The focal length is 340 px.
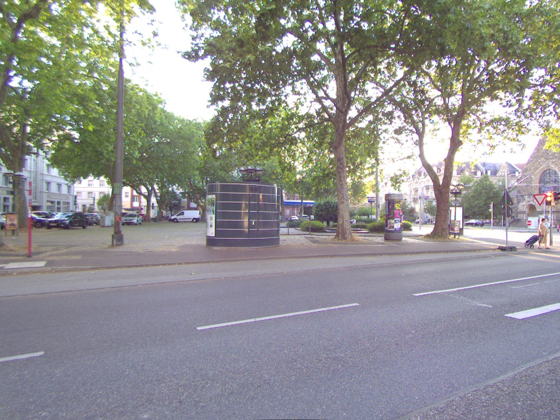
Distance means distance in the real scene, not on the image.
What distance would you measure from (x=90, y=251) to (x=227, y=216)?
513 cm

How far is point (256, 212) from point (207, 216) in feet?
6.83

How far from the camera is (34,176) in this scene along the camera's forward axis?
59835 mm

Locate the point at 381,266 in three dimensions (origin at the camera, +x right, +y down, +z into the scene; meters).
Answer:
(3.24, 1.75, 10.86)

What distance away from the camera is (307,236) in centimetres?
2054

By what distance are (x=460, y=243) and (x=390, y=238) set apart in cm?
375

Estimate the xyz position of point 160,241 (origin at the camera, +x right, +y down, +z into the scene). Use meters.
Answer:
(-5.67, 1.45, 16.65)

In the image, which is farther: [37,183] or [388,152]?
[37,183]

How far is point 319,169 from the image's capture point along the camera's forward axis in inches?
1042

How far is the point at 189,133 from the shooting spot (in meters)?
39.7

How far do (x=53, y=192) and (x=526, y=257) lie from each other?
2861 inches

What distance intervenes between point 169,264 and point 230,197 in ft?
14.2

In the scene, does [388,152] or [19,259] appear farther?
[388,152]

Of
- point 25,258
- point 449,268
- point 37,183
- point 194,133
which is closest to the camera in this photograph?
point 449,268

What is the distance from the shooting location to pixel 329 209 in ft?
128

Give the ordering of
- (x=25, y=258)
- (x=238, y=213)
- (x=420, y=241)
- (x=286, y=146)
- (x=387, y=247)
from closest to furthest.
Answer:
(x=25, y=258), (x=238, y=213), (x=387, y=247), (x=420, y=241), (x=286, y=146)

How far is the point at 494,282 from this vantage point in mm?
7703

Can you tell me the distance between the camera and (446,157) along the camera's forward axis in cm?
2197

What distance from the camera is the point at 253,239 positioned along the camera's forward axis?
14.8 meters

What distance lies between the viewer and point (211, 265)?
10.9 metres

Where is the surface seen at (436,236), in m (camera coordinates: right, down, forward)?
(10.35, 1.67, 22.31)

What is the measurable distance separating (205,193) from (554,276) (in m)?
12.3

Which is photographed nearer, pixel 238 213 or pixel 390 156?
pixel 238 213
